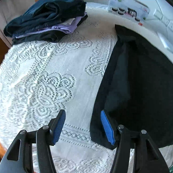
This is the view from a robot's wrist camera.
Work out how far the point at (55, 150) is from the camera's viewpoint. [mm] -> That's 93 millimeters.
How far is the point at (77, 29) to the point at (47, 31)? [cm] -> roughly 8.0 centimeters
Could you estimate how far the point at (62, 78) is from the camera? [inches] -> The point at (62, 78) sits about 5.2 inches away.
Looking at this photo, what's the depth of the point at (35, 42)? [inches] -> About 6.3 inches from the camera.
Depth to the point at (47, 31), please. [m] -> Around 0.143 meters.
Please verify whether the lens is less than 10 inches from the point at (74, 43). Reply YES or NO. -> YES
